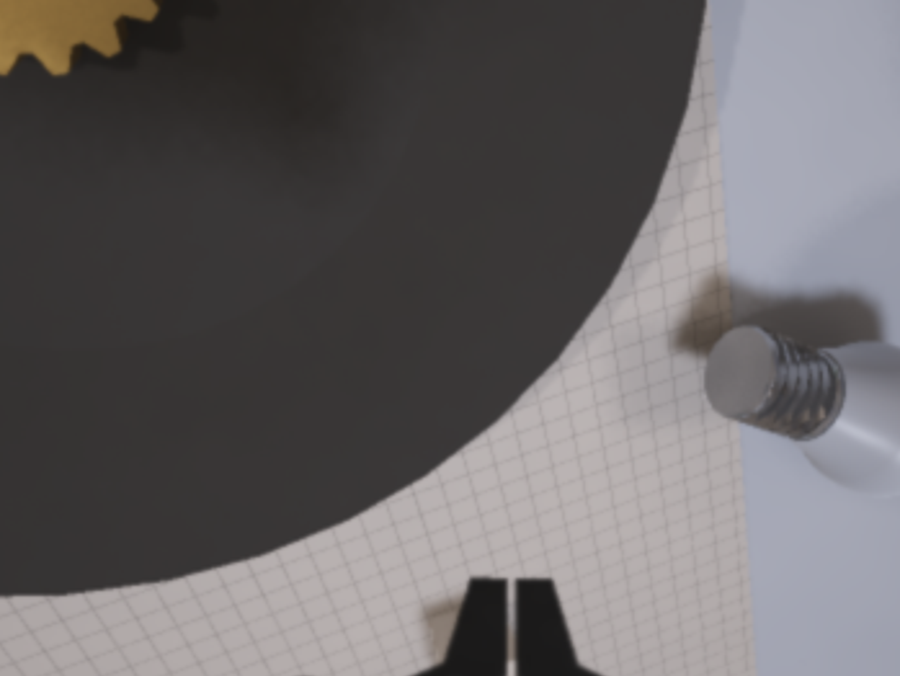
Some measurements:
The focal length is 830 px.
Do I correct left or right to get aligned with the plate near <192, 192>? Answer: left
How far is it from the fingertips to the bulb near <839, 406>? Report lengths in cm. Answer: approximately 13.9 centimetres
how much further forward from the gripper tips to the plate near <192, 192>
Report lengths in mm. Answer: approximately 71 millimetres
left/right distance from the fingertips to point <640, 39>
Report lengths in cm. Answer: 2.6 centimetres right
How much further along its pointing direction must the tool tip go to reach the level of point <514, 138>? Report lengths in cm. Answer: approximately 8.2 centimetres
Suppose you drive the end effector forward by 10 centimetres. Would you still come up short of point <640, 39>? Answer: no
